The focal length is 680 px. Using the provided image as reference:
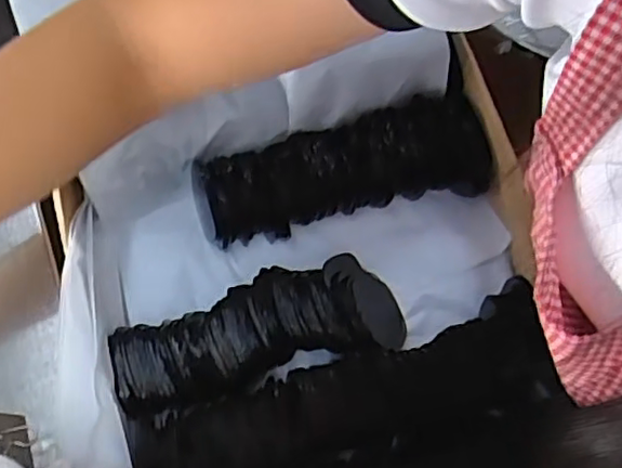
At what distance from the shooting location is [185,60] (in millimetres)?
327

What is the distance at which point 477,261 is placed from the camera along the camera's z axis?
0.483m

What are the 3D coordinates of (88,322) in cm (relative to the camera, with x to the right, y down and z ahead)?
(-13.3, 5.3, 40.2)

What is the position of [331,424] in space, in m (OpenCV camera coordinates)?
(0.012, 0.115, 0.411)

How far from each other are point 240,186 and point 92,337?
13.2cm

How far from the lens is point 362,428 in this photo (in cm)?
41.0

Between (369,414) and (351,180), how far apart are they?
0.156m

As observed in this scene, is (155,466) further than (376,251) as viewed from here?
No

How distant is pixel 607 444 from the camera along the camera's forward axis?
29.7 cm

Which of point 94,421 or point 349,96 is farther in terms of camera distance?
point 349,96

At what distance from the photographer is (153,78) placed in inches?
13.26

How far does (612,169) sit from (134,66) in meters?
0.220

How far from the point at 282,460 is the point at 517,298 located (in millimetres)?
182

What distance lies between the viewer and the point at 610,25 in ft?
0.736

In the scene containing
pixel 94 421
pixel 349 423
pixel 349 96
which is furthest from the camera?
pixel 349 96

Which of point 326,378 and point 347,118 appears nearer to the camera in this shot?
point 326,378

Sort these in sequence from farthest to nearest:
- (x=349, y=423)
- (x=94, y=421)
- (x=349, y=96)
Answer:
(x=349, y=96) → (x=349, y=423) → (x=94, y=421)

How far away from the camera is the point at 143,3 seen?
0.320 metres

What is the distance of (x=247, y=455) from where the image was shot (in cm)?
40.5

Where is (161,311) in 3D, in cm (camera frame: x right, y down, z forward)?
(-10.3, 5.3, 46.6)

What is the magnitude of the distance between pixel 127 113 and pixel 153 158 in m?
0.090

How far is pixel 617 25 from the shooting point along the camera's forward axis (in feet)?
0.734

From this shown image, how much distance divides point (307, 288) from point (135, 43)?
198 millimetres
